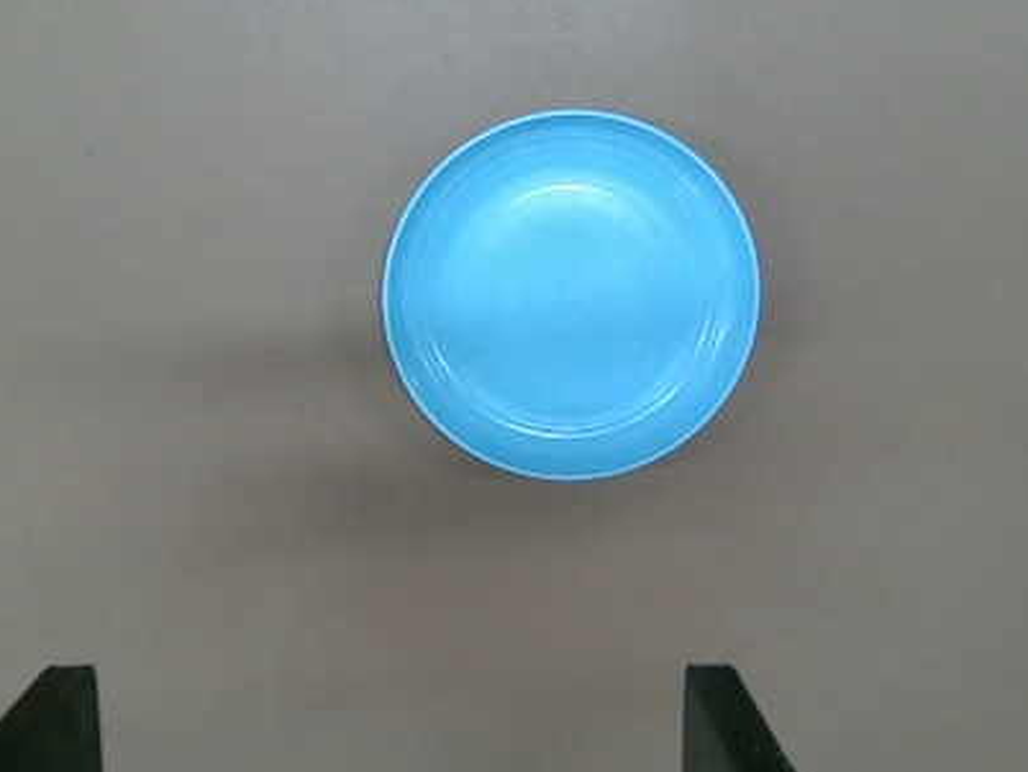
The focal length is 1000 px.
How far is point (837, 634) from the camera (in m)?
0.579
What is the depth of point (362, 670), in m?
0.587
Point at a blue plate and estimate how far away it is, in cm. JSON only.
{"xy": [570, 298], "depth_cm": 53.8}
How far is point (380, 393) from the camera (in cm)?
55.5
